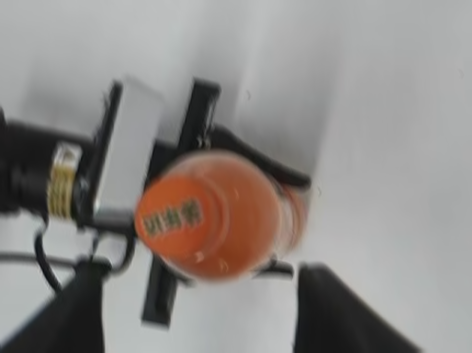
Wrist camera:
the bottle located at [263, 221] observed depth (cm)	22.1
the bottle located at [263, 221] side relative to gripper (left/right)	right
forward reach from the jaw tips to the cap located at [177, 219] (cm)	6.9
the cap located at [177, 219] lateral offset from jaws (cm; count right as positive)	-0.7
